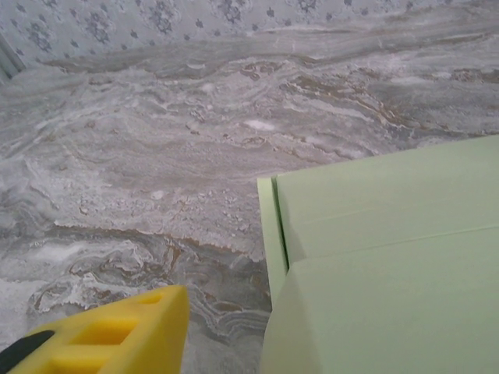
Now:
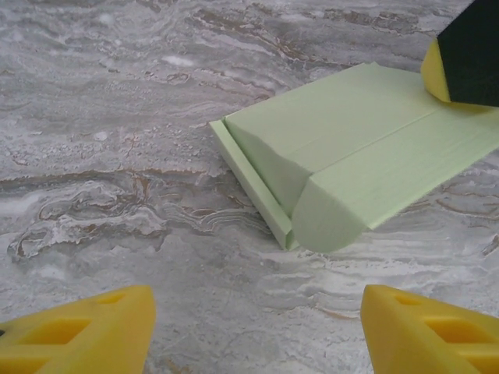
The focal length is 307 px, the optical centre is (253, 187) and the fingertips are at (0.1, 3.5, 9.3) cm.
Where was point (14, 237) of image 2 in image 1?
[41, 286]
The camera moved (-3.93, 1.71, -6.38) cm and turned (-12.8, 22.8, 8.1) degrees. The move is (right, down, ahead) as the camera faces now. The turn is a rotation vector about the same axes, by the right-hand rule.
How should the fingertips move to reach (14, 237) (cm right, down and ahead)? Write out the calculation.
Same point in image 1: (41, 286)
Lens distortion: small
Without the rotation = (41, 286) rotated by (12.8, -22.8, -8.1) degrees = (-172, 292)
Parallax in x = -172 - 14 = -186 px
Pixels from centre = -172 - 253 = -425 px
Depth = (focal length * move right - pixels from centre * move ahead) / parallax = (307 * (-3.93) - (-425) * (-6.38)) / (-186) = (-1206.51 - 2711.5) / (-186) = -3918.01 / (-186) = 21.1 cm
Right of the camera ≈ -16.7 cm
Down from the camera ≈ 3.5 cm
Offset = (right, down, depth) - fingertips = (-16.7, 3.5, 21.1) - (0.1, 3.5, 9.3) = (-16.8, 0.0, 11.8) cm
Between the fingers? no
